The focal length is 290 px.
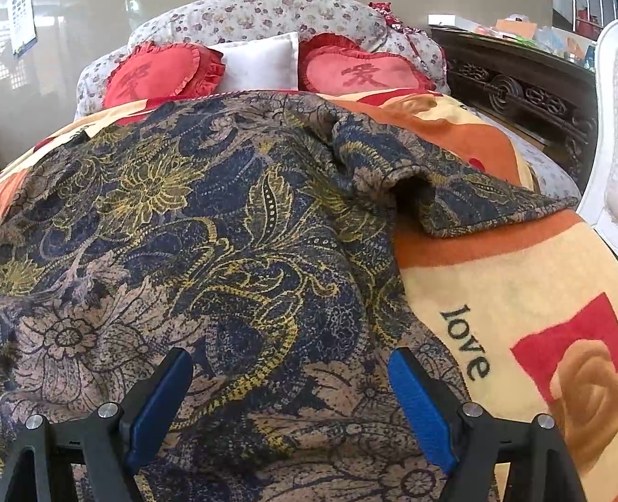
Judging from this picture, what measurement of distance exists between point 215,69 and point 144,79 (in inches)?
7.80

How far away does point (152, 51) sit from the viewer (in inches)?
23.16

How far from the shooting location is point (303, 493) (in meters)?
0.077

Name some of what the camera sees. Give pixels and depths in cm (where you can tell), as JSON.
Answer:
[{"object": "white pillow", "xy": [257, 61], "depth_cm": 65.7}, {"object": "dark carved cabinet", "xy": [519, 90]}]

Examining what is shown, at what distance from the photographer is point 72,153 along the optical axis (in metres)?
0.239

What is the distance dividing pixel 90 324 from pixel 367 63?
89.5 centimetres

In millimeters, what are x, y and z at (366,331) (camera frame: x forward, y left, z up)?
(130, -27, -38)

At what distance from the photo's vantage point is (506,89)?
2.419 ft

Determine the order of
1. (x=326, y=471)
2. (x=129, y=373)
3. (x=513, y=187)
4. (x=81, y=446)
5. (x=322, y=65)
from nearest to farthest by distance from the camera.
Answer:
(x=81, y=446), (x=326, y=471), (x=129, y=373), (x=513, y=187), (x=322, y=65)

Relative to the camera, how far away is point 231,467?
80mm

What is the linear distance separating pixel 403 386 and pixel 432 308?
0.091 m

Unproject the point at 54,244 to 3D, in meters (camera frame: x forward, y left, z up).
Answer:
(0.176, 0.217, 0.011)

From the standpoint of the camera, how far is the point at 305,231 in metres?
0.161

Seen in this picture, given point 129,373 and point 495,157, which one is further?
point 495,157

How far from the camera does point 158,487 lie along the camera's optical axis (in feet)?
0.236

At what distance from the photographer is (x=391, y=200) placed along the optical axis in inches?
7.02

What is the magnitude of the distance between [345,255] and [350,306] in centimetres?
3.2

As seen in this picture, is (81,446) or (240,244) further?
(240,244)
